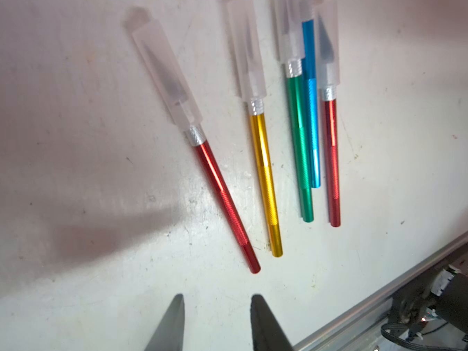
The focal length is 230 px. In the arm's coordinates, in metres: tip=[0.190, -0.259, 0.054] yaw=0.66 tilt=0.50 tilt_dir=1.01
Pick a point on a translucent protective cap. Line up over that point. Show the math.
Translucent protective cap: at (150, 38)
Spot straight below the gripper: (183, 252)
Offset right in the picture ≈ -0.010 m
Offset up in the picture ≈ 0.099 m
Picture right, in the arm's axes = (cos(yaw), sin(yaw)) = (cos(0.66), sin(0.66)) = (0.790, 0.613)
Picture up, in the arm's axes = (-sin(yaw), cos(yaw)) = (-0.613, 0.790)
Move = offset right * picture right + offset up * picture up = -0.010 * (0.790, 0.613) + 0.099 * (-0.613, 0.790) = (-0.069, 0.072) m
Goal = tip + move = (0.190, -0.259) + (-0.069, 0.072) = (0.121, -0.187) m
Distance to move = sqrt((-0.069)^2 + 0.072^2) = 0.100 m
Lined up before moving (within 0.02 m)? 0.100 >= 0.02, so no
